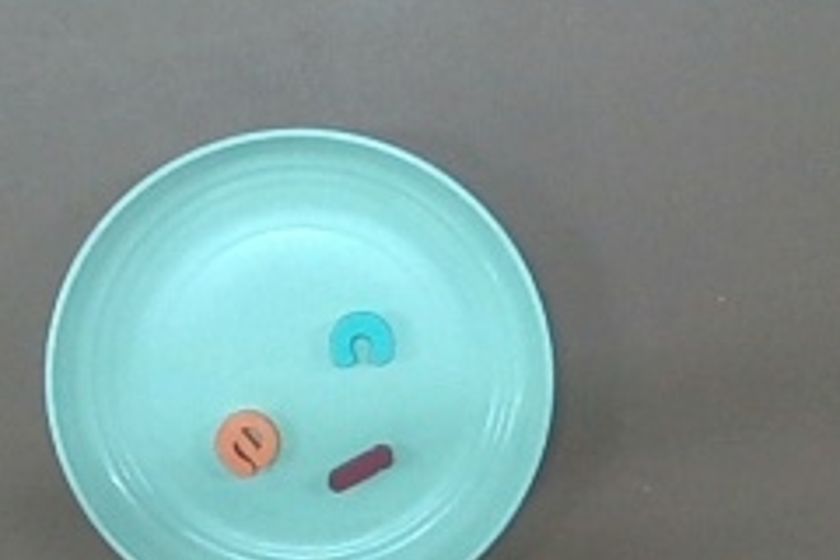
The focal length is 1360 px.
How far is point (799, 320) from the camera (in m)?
0.554
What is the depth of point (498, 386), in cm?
54.0
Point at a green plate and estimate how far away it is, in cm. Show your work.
Location: (204, 299)
Endpoints: (47, 379), (551, 379)
Apparent size = 551 - 47 = 504 px
Real size ≈ 19.6 cm
Depth = focal length * real size / apparent size = 1360 * 19.6 / 504 = 52.9 cm
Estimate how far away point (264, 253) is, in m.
0.538
